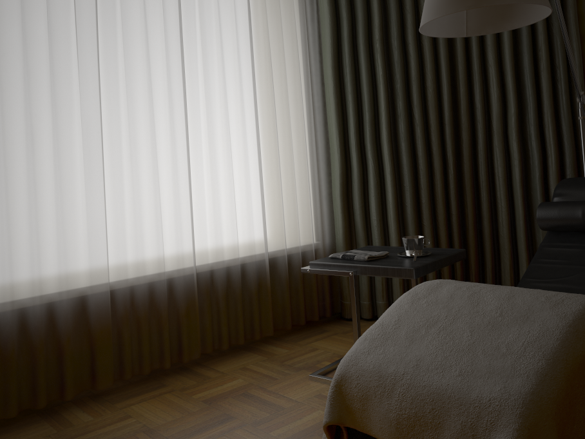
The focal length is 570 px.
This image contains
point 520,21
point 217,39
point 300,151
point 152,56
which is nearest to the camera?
point 520,21

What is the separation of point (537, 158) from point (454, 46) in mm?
818

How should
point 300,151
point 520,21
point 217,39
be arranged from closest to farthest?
point 520,21, point 217,39, point 300,151

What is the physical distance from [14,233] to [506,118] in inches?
108

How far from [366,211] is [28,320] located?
1.95 metres

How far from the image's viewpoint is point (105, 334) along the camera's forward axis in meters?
2.55

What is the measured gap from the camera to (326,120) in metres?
3.49

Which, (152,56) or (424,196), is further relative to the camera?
(424,196)

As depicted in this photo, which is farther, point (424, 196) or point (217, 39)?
point (424, 196)

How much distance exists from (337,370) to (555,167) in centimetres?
224

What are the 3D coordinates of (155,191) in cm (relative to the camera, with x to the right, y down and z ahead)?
(-65, -13, 269)

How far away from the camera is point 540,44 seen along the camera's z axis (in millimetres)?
3297

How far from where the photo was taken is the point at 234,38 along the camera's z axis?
3006 millimetres

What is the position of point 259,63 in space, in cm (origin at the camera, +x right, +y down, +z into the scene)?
(-18, -88, 314)

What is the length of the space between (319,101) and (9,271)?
1.97 metres

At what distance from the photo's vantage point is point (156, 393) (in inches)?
101

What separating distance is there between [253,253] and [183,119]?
81cm

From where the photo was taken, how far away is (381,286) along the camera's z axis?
11.2ft

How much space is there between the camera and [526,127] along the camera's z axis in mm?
3377

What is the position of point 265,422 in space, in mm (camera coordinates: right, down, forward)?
(-101, 750, 2212)

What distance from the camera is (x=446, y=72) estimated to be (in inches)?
131

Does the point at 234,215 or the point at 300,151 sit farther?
the point at 300,151

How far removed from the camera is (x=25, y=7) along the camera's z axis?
228cm
